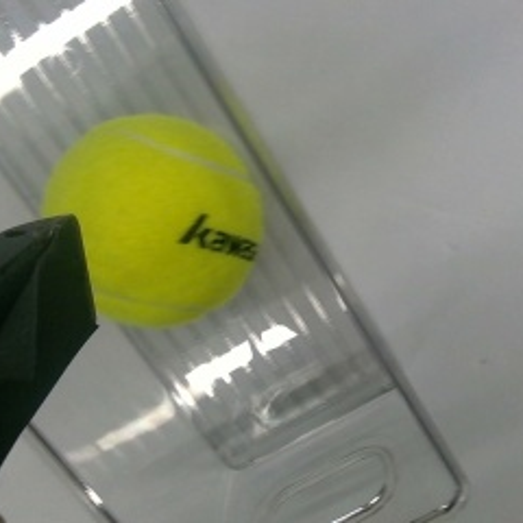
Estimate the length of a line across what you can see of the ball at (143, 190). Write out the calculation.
Physical size ≈ 6.2 cm
Endpoints: (105, 123), (212, 308)
Size in pixels = √((212 - 105)² + (308 - 123)²) = 214 px
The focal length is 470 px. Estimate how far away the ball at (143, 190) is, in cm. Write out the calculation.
Depth = focal length × physical size / size in pixels = 470 × 6.2 / 214 = 13.6 cm
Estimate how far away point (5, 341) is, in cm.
6.4
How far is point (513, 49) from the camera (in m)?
0.177
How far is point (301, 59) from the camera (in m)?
0.176
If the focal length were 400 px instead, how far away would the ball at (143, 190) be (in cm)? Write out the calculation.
Depth = focal length × physical size / size in pixels = 400 × 6.2 / 214 = 11.6 cm
